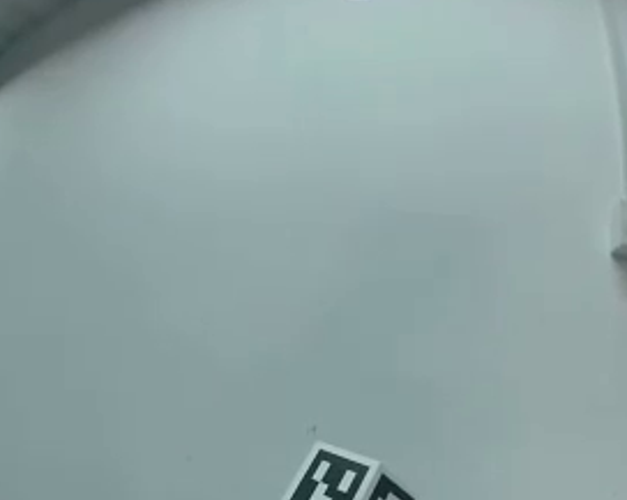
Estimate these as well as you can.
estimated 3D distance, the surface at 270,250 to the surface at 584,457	25.2 inches
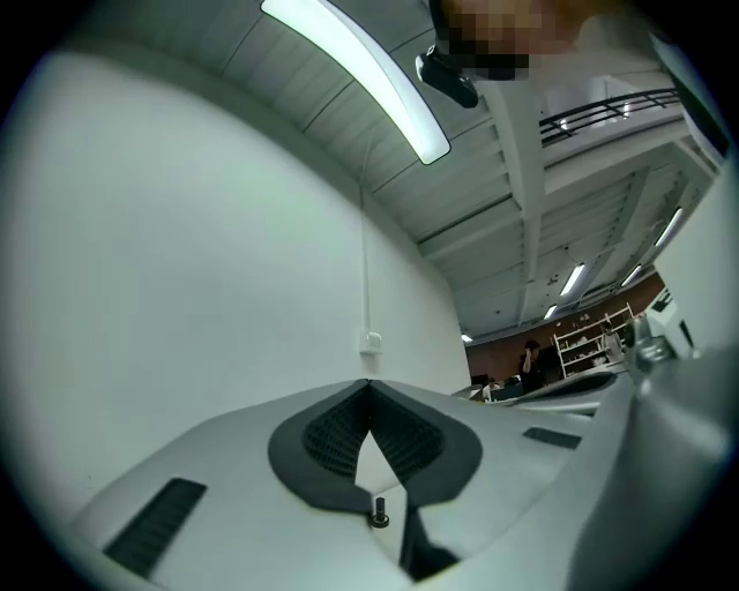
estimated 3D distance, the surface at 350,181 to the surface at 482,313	164.5 inches
